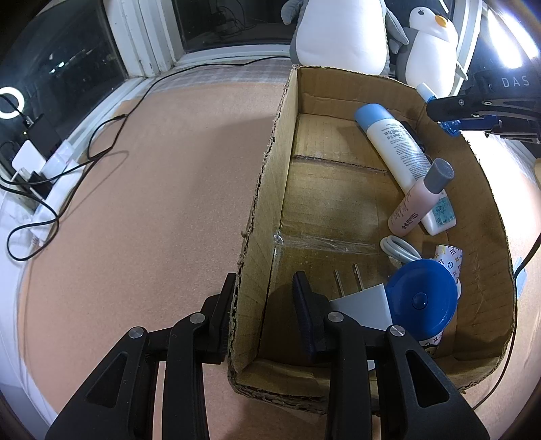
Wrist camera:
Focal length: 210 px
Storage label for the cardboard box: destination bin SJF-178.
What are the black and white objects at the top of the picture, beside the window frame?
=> They are penguin figures that resemble plush toys.
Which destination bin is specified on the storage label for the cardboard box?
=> The specified destination bin is SJF-178.
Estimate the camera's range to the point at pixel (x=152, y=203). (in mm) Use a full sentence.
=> The distance between the camera and the point at pixel (x=152, y=203) comes out to 173 millimeters.
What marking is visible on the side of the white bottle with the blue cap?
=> The side of the bottle bears several lines of small printed text.
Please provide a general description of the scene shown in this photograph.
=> An open cardboard box holding several bottles, a white plug-like item with metal prongs and other small items stands on a beige-pink surface. Black robotic gripper parts extend into the view from the bottom and the right. Penguin figures stand near the window frame in the background, and a black cable runs along the left side.
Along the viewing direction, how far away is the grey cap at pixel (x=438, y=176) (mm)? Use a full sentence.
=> From the viewpoint of this photo, the grey cap at pixel (x=438, y=176) is 84 millimeters away.
